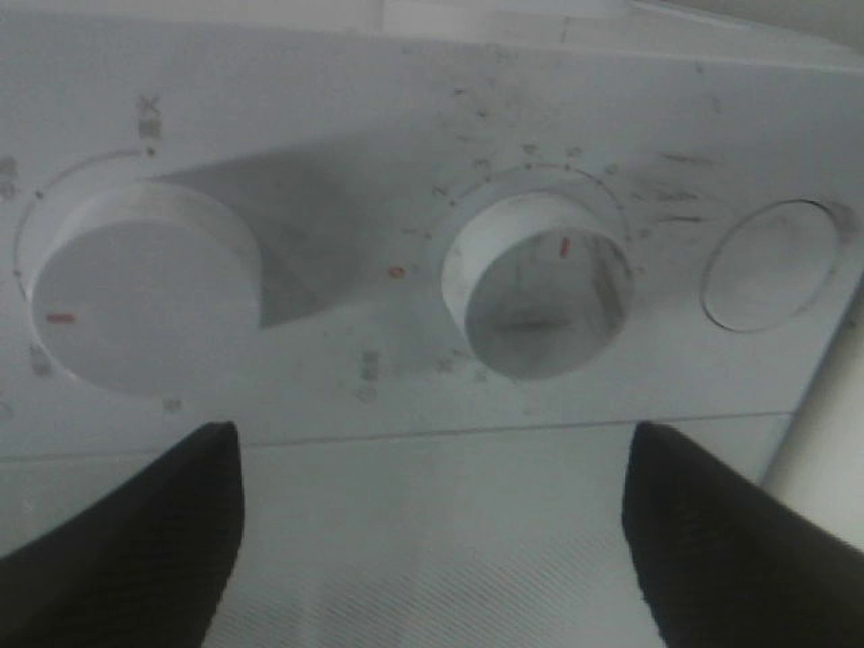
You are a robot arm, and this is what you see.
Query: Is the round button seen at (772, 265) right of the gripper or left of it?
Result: That's right.
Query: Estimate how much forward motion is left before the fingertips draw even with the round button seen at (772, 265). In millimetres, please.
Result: 51 millimetres ahead.
